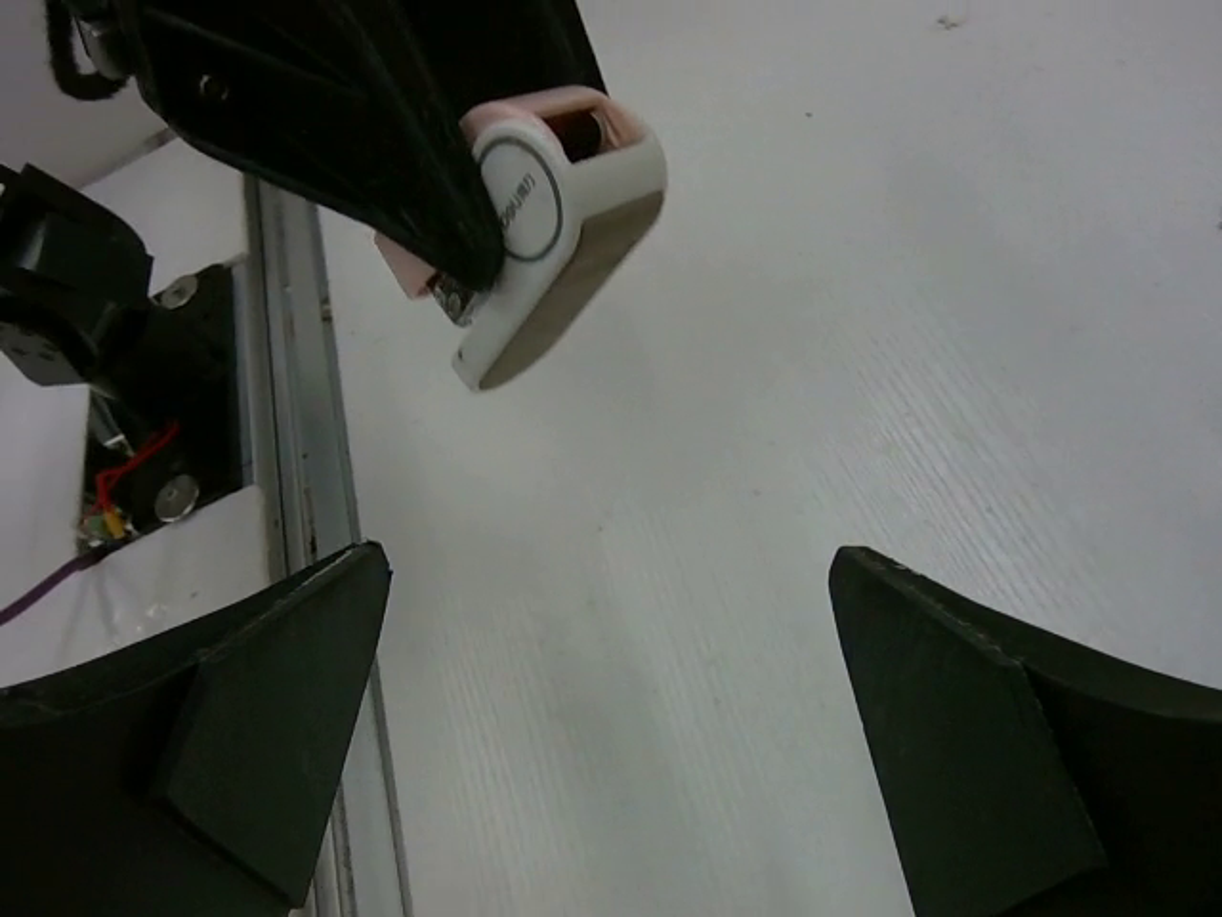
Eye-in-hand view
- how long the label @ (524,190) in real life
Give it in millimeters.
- 21 millimeters or so.
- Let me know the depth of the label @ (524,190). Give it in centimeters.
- Roughly 13.0 centimeters.
